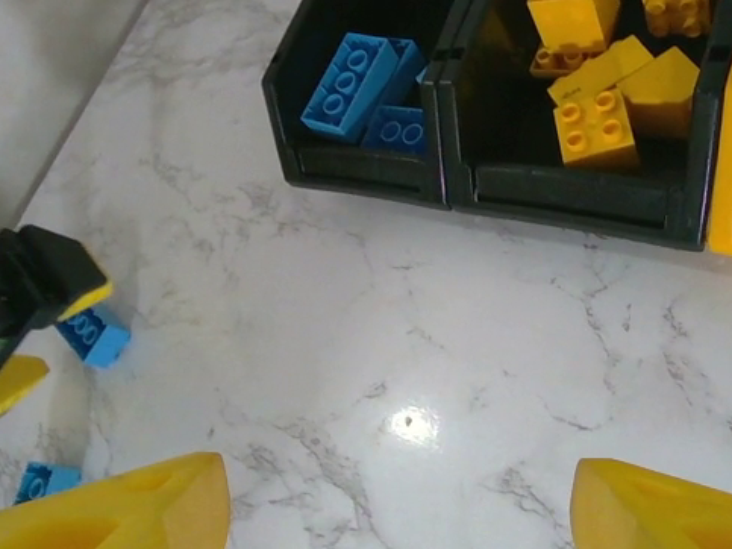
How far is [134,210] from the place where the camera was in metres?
0.506

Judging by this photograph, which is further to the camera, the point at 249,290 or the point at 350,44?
the point at 249,290

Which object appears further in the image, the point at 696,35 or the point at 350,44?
the point at 350,44

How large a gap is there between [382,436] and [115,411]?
0.700 ft

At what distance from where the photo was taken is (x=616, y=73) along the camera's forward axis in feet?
0.907

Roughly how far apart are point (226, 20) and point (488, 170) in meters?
0.375

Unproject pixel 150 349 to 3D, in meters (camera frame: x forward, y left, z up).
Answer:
(0.429, 0.151, -0.053)

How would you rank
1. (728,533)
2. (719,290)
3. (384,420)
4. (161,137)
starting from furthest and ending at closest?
(161,137) > (384,420) > (719,290) > (728,533)

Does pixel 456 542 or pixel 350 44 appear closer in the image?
pixel 456 542

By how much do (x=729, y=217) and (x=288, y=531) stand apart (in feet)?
0.845

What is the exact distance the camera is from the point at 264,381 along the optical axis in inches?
14.34

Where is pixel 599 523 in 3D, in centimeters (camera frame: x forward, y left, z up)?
(8.2, -3.2, -3.5)

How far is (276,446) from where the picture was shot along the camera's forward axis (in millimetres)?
342

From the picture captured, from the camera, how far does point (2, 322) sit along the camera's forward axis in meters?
0.322

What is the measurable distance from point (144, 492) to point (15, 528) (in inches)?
0.57

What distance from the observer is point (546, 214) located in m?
0.272

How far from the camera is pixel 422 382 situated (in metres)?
0.309

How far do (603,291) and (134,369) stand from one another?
1.050 ft

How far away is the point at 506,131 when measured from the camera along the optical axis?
0.316 metres

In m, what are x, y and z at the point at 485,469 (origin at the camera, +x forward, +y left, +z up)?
(0.276, -0.056, -0.090)

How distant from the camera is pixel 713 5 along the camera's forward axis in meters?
0.280

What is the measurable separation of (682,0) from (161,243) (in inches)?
15.05

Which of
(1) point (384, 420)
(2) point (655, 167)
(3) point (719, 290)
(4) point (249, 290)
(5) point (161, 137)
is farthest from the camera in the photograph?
(5) point (161, 137)
